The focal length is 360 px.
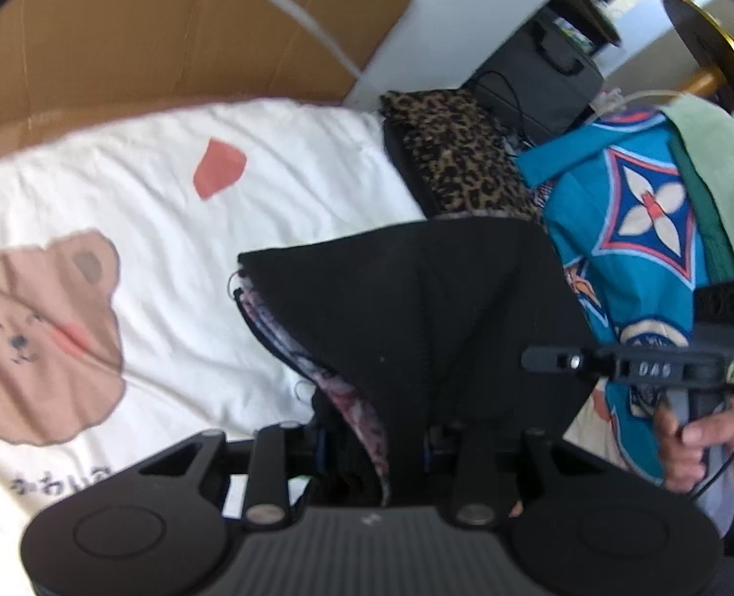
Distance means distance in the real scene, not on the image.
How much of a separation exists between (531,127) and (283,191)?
73.8 centimetres

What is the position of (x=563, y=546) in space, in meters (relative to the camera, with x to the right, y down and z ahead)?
(0.035, 0.044, 0.045)

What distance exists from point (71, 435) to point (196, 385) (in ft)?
0.297

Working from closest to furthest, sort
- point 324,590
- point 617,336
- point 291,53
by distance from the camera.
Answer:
point 324,590 → point 291,53 → point 617,336

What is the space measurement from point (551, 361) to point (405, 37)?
1.386 ft

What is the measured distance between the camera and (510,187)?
42.4cm

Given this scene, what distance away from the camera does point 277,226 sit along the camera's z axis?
0.269m

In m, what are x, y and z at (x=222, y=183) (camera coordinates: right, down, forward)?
(-0.115, -0.092, 0.259)

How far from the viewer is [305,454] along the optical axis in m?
0.094

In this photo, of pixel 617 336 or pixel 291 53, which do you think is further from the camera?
pixel 617 336

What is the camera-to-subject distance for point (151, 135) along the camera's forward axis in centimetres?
24.2

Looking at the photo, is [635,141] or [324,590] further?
[635,141]

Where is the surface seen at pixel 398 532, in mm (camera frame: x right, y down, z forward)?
(6, 43, 56)

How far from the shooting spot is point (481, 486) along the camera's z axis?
6.8 cm

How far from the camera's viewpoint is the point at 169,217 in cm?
22.7

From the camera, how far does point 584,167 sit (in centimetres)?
45.1

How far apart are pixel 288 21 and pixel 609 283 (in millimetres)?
564

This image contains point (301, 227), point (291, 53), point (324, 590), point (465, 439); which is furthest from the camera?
point (291, 53)

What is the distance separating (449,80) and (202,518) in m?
0.596

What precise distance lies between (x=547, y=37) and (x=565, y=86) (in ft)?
0.485

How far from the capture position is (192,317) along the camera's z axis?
0.211 metres

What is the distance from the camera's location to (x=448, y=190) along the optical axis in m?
0.385
